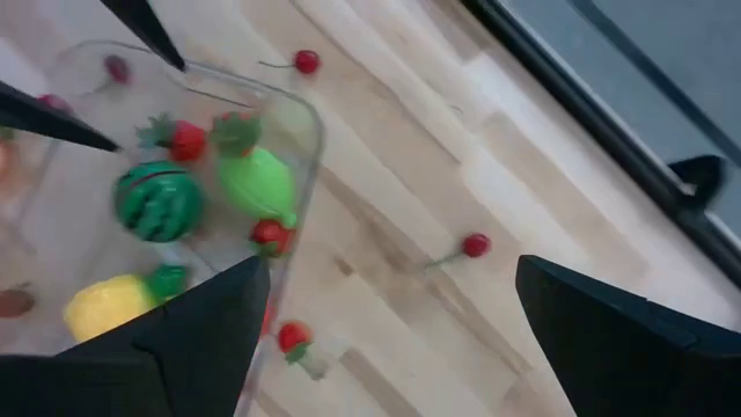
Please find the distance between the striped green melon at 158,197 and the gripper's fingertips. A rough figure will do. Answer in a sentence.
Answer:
The Euclidean distance from the gripper fingertips to the striped green melon at 158,197 is 23 cm.
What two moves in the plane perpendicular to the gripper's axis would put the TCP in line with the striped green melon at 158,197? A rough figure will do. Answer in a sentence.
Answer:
To line the gripper up with the striped green melon at 158,197 in its own frame, it should move 16 cm to the left and 3 cm down.
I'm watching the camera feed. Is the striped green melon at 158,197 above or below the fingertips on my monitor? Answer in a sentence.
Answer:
In the shot, the striped green melon at 158,197 is above the fingertips.
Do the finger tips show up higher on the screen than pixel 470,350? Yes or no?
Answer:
Yes.
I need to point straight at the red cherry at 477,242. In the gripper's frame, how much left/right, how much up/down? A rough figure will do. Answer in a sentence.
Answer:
In the tool frame, pointing the fingers straight at the red cherry at 477,242 calls for a shift of 9 cm to the right and 9 cm down.
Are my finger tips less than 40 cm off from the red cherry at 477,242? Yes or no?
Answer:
Yes.
